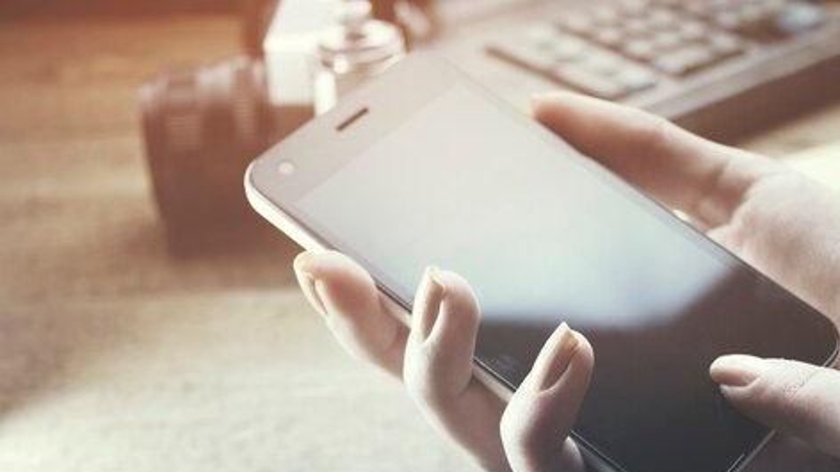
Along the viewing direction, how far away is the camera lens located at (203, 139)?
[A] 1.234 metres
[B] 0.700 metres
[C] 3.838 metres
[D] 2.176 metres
B

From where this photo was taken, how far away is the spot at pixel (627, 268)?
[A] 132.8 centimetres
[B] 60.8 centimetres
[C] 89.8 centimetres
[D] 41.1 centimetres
B

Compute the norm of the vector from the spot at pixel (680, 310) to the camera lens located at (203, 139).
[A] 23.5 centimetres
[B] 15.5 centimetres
A

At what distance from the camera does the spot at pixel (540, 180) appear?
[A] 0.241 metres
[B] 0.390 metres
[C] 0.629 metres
C

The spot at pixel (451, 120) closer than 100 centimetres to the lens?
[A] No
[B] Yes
B

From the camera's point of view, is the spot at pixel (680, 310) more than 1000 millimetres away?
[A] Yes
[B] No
B

